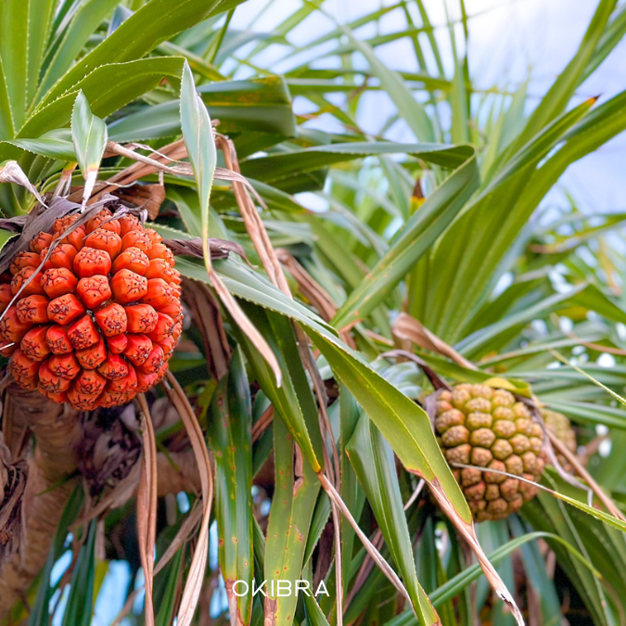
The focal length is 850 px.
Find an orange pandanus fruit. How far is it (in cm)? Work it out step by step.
Position in the image: (91, 312)
Endpoints: (40, 389), (144, 227)
Apparent size = √((144 - 40)² + (389 - 227)²) = 193 px
Real size ≈ 19.0 cm
Distance = focal length · real size / apparent size = 850 · 19.0 / 193 = 83.7 cm
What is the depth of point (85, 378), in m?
0.835
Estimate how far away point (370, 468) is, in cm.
98.6
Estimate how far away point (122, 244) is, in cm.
86.6
